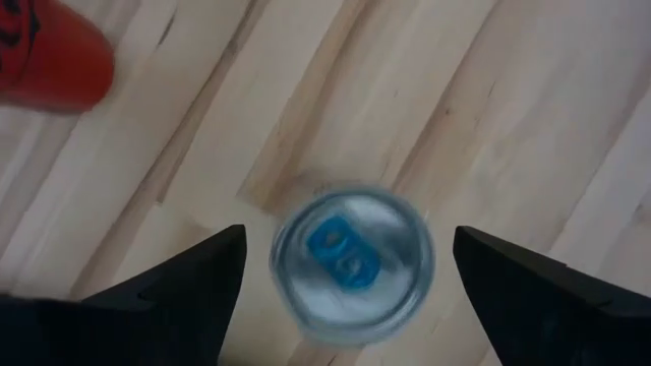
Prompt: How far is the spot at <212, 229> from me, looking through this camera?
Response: Approximately 23.0 centimeters.

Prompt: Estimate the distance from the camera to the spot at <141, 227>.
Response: Approximately 22.4 centimeters.

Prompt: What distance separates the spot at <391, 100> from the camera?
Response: Approximately 23.3 centimeters.

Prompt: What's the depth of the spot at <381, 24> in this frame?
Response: Approximately 22.7 centimeters.

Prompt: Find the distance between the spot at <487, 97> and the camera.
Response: Approximately 24.0 centimeters.

